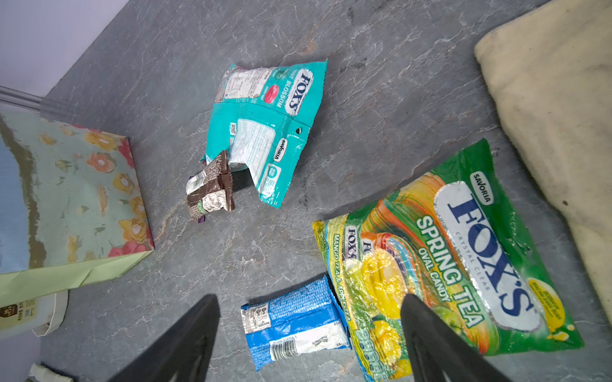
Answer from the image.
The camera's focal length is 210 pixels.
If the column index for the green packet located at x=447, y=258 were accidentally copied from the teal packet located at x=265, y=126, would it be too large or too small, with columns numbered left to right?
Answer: too small
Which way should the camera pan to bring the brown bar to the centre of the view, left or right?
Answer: left
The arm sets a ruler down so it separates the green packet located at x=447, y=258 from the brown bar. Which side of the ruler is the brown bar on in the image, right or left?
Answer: left
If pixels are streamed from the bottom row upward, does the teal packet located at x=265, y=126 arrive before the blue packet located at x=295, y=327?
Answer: no
